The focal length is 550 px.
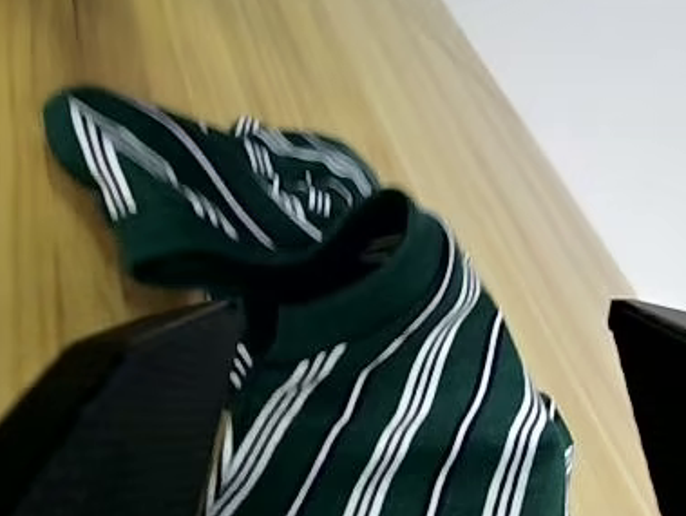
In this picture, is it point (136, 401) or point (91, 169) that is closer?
point (136, 401)

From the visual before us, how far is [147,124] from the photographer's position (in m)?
0.232

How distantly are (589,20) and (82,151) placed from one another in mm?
711

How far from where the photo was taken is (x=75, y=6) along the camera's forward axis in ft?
0.901

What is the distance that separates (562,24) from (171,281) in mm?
717

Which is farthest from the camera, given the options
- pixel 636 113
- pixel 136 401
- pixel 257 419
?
pixel 636 113

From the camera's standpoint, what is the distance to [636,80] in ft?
2.241

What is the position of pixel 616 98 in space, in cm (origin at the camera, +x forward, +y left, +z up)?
(69.8, -35.4, 20.6)

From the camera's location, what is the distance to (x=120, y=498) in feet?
0.215

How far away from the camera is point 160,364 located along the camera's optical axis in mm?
73

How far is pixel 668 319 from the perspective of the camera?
76mm

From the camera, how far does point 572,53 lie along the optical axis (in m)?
0.726

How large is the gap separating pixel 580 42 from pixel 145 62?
62.9cm

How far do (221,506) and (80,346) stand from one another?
0.117 m

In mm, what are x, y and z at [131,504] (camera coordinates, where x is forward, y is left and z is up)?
(67, 26, -30)

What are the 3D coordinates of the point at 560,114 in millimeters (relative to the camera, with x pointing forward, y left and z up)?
(736, -295, 194)

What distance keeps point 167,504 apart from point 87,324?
4.80 inches

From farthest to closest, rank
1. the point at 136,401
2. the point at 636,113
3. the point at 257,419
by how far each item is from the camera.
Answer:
1. the point at 636,113
2. the point at 257,419
3. the point at 136,401

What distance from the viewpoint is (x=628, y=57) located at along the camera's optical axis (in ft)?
2.254

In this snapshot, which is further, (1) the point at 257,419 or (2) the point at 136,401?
(1) the point at 257,419

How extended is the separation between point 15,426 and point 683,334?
0.081 m

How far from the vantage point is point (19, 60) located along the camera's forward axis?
232 millimetres
